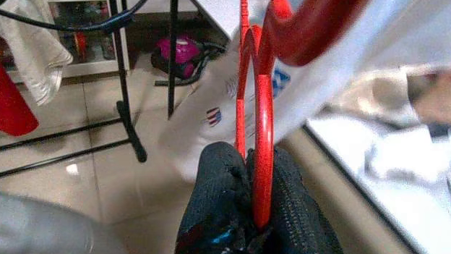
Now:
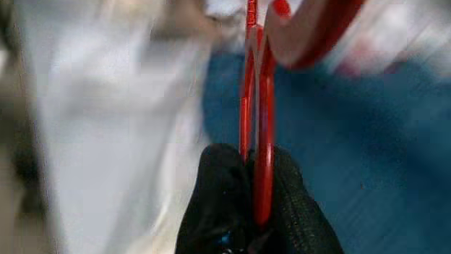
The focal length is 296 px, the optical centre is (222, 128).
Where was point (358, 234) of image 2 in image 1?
out of view
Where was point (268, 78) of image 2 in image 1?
on the gripper
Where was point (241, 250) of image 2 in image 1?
on the gripper
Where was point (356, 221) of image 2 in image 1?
out of view
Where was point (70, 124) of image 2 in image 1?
[404, 195]
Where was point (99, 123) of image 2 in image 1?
[422, 193]
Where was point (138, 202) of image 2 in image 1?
out of view
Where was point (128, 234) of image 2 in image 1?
out of view
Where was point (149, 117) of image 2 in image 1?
out of view
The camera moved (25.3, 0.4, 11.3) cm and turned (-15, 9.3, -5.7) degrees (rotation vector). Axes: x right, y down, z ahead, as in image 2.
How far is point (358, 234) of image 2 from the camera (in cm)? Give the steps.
Match in image 1: out of view, so can't triangulate
Depth by eye ~ 17.7 cm
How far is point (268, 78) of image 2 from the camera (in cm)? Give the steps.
Match in image 1: it moves with the camera, so can't triangulate
Depth by eye ~ 7.2 cm
